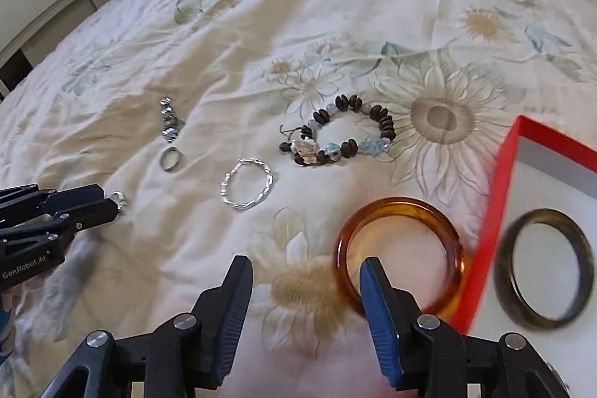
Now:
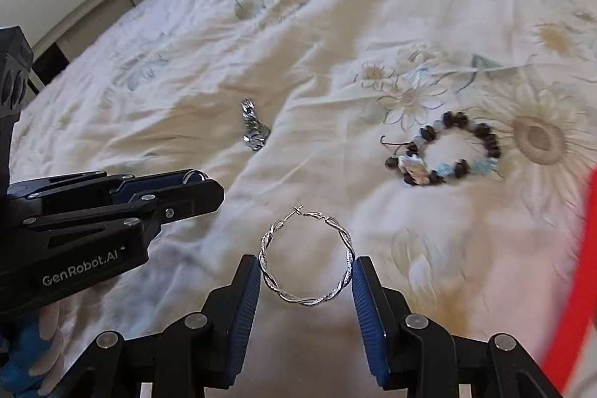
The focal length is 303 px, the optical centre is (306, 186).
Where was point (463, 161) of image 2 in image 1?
[351, 141]
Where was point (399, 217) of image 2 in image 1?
[283, 197]
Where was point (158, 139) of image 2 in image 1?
[93, 139]
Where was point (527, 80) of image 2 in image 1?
[439, 63]
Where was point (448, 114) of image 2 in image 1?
[341, 97]
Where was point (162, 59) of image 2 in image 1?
[105, 65]
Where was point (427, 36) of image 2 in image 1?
[341, 29]
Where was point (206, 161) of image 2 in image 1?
[130, 157]
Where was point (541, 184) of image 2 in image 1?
[437, 162]
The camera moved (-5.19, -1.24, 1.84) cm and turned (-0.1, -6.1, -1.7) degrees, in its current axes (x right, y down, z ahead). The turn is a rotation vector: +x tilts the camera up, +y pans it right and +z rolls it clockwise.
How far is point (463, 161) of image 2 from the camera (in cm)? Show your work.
In image 1: (351, 141)
Lens distortion: too large to triangulate
Depth: about 17.5 cm
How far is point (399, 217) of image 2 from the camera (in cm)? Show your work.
In image 1: (283, 197)
Lens distortion: small
With the camera's turn undone = (283, 197) rotated by (0.1, 6.1, 1.7) degrees = (315, 196)
Parallax in x = 315 - 399 = -84 px
Pixels from centre = 315 - 306 = 9 px
Depth = (focal length * move right - pixels from centre * move ahead) / parallax = (303 * (-5.19) - 9 * 1.84) / (-84) = (-1572.57 - 16.56) / (-84) = -1589.13 / (-84) = 18.9 cm
